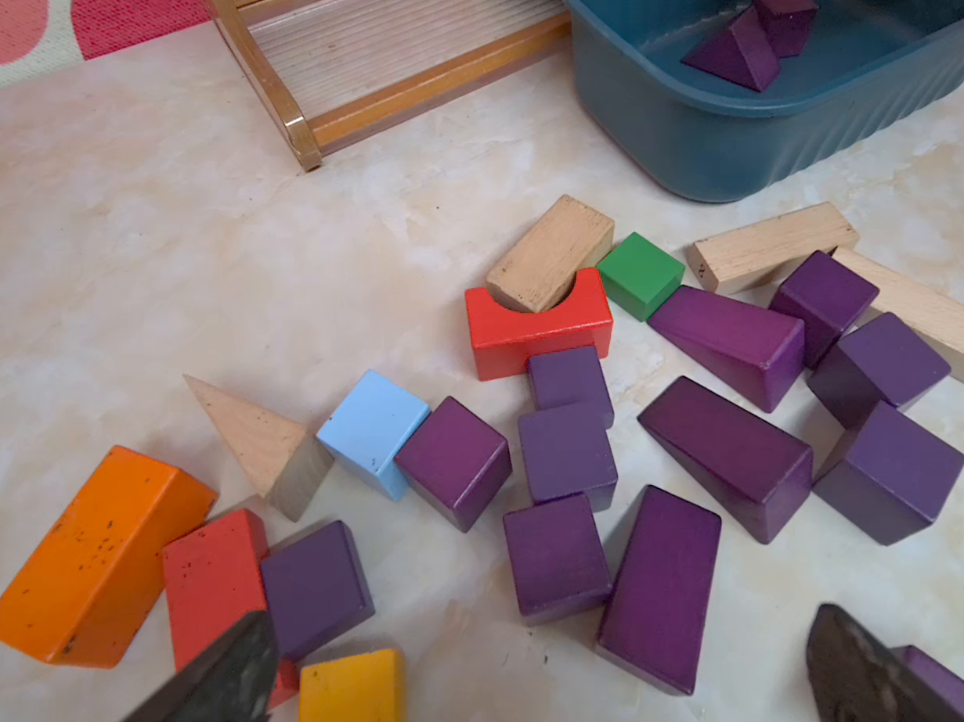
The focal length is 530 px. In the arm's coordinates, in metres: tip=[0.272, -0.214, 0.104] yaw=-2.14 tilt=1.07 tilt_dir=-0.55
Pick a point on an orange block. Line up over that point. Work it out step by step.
Orange block: at (71, 608)
Spot straight below the gripper: (544, 670)
Error right in the picture ≈ -0.144 m
Error up in the picture ≈ 0.014 m
Picture right, in the arm's axes = (cos(yaw), sin(yaw)) = (cos(-2.14), sin(-2.14)) = (-0.539, -0.842)
Picture up, in the arm's axes = (-sin(yaw), cos(yaw)) = (0.842, -0.539)
Move = error right × picture right + error up × picture up = -0.144 × (-0.539, -0.842) + 0.014 × (0.842, -0.539) = (0.089, 0.114) m
Target = tip + move = (0.272, -0.214) + (0.089, 0.114) = (0.361, -0.100) m
Distance to move = √(0.089² + 0.114²) = 0.145 m
Lined up before the move (within 0.02 m)? 0.145 ≥ 0.02, so no
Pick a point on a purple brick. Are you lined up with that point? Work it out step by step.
Purple brick: at (745, 458)
Spot straight below the gripper: (544, 670)
Error right in the picture ≈ 0.072 m
Error up in the picture ≈ 0.059 m
Picture right, in the arm's axes = (cos(yaw), sin(yaw)) = (cos(-2.14), sin(-2.14)) = (-0.539, -0.842)
Picture up, in the arm's axes = (-sin(yaw), cos(yaw)) = (0.842, -0.539)
Move = error right × picture right + error up × picture up = 0.072 × (-0.539, -0.842) + 0.059 × (0.842, -0.539) = (0.011, -0.092) m
Target = tip + move = (0.272, -0.214) + (0.011, -0.092) = (0.283, -0.306) m
Distance to move = √(0.011² + (-0.092)²) = 0.093 m
Lined up (within 0.02 m)? 0.093 ≥ 0.02, so no
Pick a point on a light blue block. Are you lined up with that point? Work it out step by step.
Light blue block: at (374, 419)
Spot straight below the gripper: (544, 670)
Error right in the picture ≈ -0.060 m
Error up in the picture ≈ 0.071 m
Picture right, in the arm's axes = (cos(yaw), sin(yaw)) = (cos(-2.14), sin(-2.14)) = (-0.539, -0.842)
Picture up, in the arm's axes = (-sin(yaw), cos(yaw)) = (0.842, -0.539)
Move = error right × picture right + error up × picture up = -0.060 × (-0.539, -0.842) + 0.071 × (0.842, -0.539) = (0.092, 0.012) m
Target = tip + move = (0.272, -0.214) + (0.092, 0.012) = (0.364, -0.202) m
Distance to move = √(0.092² + 0.012²) = 0.093 m
Lined up (within 0.02 m)? 0.093 ≥ 0.02, so no
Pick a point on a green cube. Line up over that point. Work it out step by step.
Green cube: at (640, 270)
Spot straight below the gripper: (544, 670)
Error right in the picture ≈ 0.046 m
Error up in the picture ≈ 0.145 m
Picture right, in the arm's axes = (cos(yaw), sin(yaw)) = (cos(-2.14), sin(-2.14)) = (-0.539, -0.842)
Picture up, in the arm's axes = (-sin(yaw), cos(yaw)) = (0.842, -0.539)
Move = error right × picture right + error up × picture up = 0.046 × (-0.539, -0.842) + 0.145 × (0.842, -0.539) = (0.097, -0.117) m
Target = tip + move = (0.272, -0.214) + (0.097, -0.117) = (0.369, -0.331) m
Distance to move = √(0.097² + (-0.117)²) = 0.152 m
Lined up before the move (within 0.02 m)? 0.152 ≥ 0.02, so no
